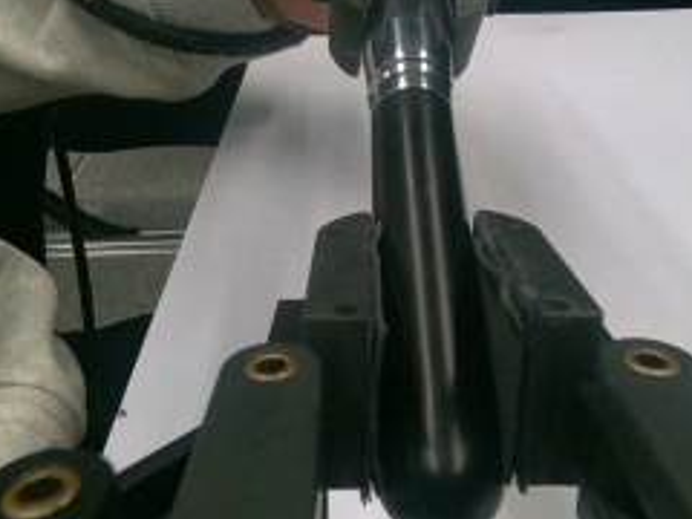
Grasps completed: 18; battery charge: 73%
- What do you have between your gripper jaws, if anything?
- A smooth black handle with a rounded end is between my jaws.
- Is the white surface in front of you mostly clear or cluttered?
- Mostly clear
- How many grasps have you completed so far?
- 18 grasps
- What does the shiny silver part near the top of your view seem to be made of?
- Metal
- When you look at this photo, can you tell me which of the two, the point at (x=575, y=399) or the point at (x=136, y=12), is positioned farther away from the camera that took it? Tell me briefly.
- The point at (x=136, y=12) is farther.
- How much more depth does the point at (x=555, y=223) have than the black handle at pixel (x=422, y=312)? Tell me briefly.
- Estimated 7.3 inches.
